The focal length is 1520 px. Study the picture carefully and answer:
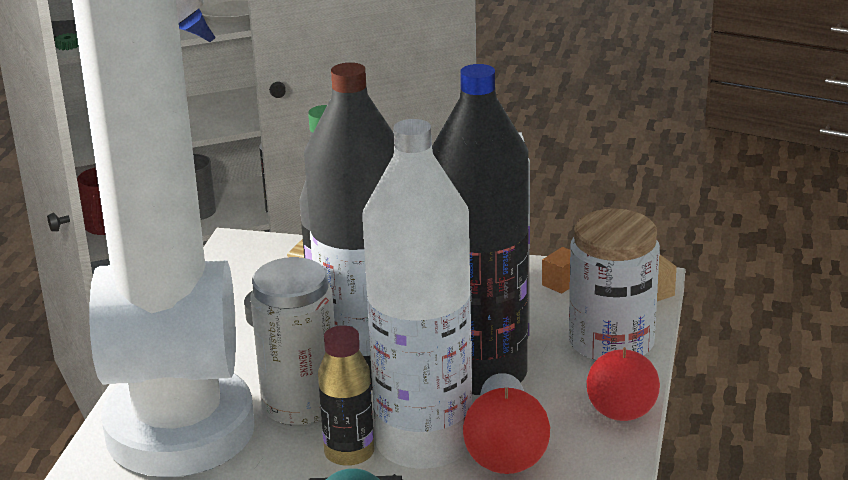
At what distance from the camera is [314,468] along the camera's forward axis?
1.342 meters

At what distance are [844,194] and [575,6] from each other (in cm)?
116.8

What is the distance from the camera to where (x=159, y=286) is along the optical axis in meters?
1.272

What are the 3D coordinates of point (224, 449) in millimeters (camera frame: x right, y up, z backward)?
(-176, -184, -1342)

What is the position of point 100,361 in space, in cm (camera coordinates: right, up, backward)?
(-27.4, -10.3, -128.9)

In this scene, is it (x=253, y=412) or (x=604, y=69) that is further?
(x=604, y=69)

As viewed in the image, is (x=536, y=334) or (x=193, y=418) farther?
(x=536, y=334)

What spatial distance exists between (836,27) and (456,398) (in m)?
2.040

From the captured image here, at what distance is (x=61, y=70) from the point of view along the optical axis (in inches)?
103.02

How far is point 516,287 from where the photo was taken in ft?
4.547

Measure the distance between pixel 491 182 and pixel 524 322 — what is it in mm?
166

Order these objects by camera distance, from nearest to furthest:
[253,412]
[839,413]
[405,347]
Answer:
[405,347]
[253,412]
[839,413]

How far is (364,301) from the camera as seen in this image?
1.391m

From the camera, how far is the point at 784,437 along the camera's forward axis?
7.931ft

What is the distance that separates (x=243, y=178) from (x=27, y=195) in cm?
47.3

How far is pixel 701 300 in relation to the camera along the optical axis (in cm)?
277.3

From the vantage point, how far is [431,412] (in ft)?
4.291
